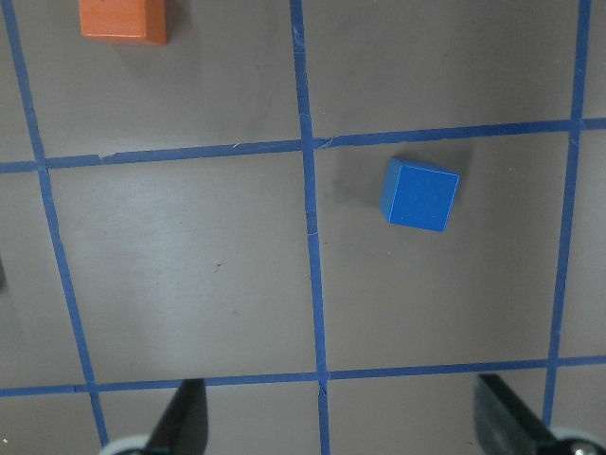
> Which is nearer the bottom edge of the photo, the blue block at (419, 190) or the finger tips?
The finger tips
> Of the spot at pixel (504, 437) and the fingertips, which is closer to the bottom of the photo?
The spot at pixel (504, 437)
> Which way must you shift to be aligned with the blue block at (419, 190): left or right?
Right
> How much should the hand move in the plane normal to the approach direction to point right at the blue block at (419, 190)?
Right by 80 mm, up by 66 mm
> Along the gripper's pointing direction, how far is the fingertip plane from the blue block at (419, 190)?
~202 mm
